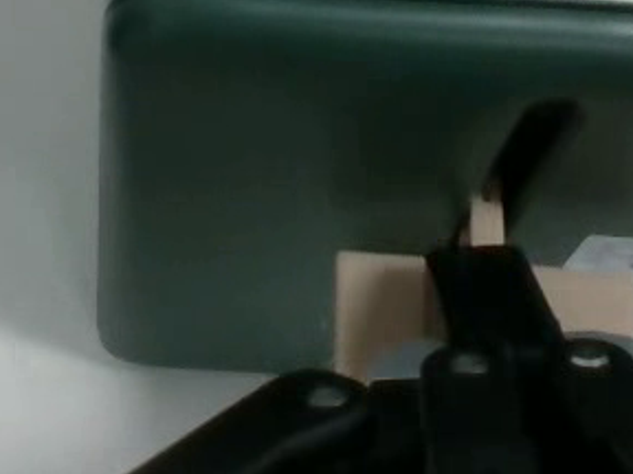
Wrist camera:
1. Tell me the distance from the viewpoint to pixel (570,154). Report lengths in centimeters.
About 19.6 centimeters from the camera.
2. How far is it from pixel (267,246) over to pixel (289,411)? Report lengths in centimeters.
Just about 9.2 centimeters.
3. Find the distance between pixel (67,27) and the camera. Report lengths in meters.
I'd say 0.343 meters.
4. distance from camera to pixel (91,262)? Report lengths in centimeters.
Close to 32.0 centimeters.
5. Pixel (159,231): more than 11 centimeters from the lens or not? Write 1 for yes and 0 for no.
1
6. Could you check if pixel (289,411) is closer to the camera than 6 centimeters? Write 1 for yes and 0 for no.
0
